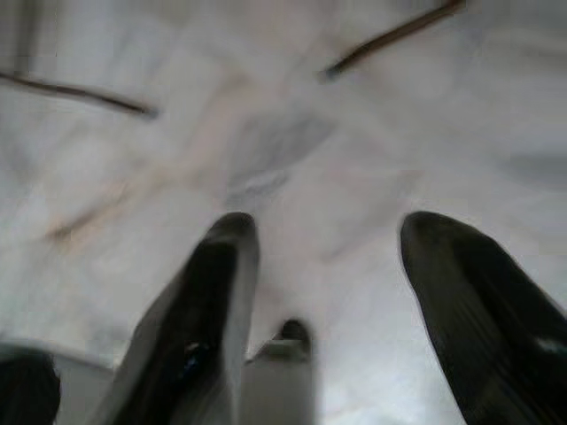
Q1. Given the spot at pixel (251, 280) and the spot at pixel (41, 49), return the one closer to the camera. Reply in plain English.
A1. The closer one is the spot at pixel (251, 280).

Q2. Given the spot at pixel (539, 120) and the spot at pixel (317, 358), return the one closer to the camera. Reply in plain English.
A2. The closer one is the spot at pixel (317, 358).

Q3. Given the spot at pixel (210, 111) and the spot at pixel (395, 194), return the one closer to the camera. Reply in plain English.
A3. The closer one is the spot at pixel (395, 194).

Q4. Along the viewing direction, how far away is the spot at pixel (393, 82)? Reply in plain English.
A4. The depth is 77.2 cm.

Q5. In three-dimensional space, how far apart are the spot at pixel (210, 111) and the spot at pixel (317, 358)? Reply in plain English.
A5. Roughly 54.8 cm.

